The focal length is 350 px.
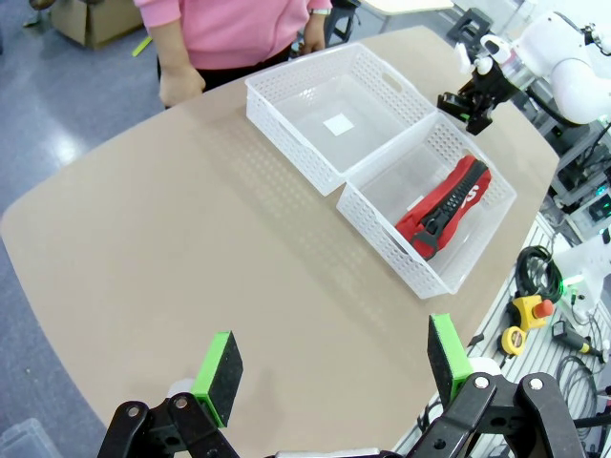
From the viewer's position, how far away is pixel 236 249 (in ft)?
1.471

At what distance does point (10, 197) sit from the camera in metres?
1.215

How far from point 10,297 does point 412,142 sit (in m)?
1.587

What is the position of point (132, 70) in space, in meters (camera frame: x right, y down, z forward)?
(-1.004, -0.949, 1.665)

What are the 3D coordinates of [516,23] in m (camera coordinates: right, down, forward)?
(2.063, -2.079, 2.498)

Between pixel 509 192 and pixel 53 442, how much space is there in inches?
64.83

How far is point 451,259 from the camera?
1.774ft

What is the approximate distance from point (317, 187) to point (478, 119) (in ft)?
1.244

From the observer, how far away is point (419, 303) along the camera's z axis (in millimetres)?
491

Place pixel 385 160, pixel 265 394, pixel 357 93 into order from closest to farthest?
1. pixel 265 394
2. pixel 385 160
3. pixel 357 93

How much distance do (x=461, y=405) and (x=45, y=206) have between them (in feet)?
1.711

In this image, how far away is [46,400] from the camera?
962 millimetres

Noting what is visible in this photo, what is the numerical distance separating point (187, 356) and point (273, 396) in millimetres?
113

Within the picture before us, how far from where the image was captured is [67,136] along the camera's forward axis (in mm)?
1413

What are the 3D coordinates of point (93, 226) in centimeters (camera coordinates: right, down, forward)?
(-28.5, -1.1, 40.2)

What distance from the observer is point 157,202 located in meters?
0.444

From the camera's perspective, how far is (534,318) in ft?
2.109

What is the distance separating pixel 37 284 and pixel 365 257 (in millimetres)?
458

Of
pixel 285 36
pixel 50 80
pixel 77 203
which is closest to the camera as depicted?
pixel 77 203

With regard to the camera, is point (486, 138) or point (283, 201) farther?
point (486, 138)

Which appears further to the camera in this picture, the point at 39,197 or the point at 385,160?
the point at 385,160

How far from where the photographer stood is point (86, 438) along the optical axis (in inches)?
37.64

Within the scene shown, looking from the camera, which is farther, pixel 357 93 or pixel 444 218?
pixel 357 93
